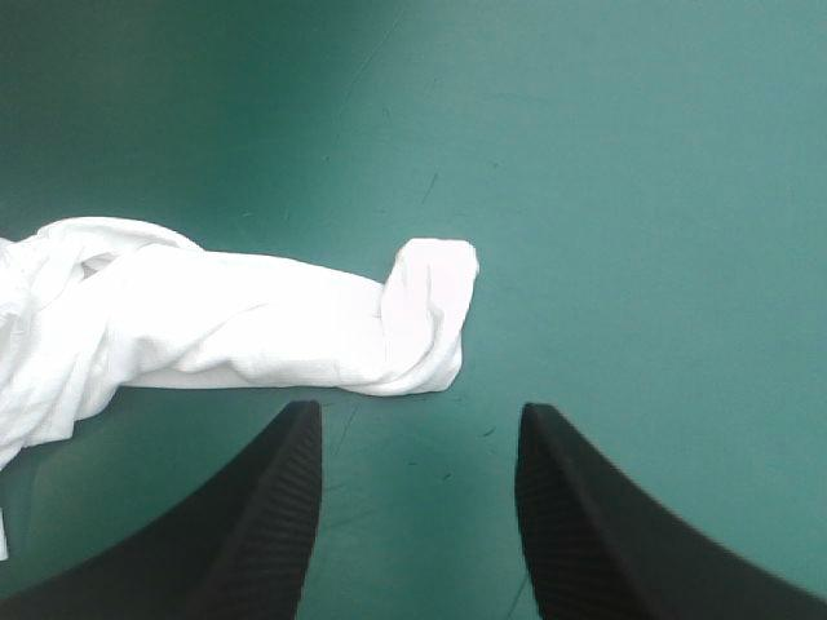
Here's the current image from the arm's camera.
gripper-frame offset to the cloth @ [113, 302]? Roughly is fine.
Left by 16 cm, down by 6 cm and forward by 22 cm

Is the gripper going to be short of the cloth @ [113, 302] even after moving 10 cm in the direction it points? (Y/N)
Y

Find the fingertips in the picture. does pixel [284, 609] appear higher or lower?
Lower

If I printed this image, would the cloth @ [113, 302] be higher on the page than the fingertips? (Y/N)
Y

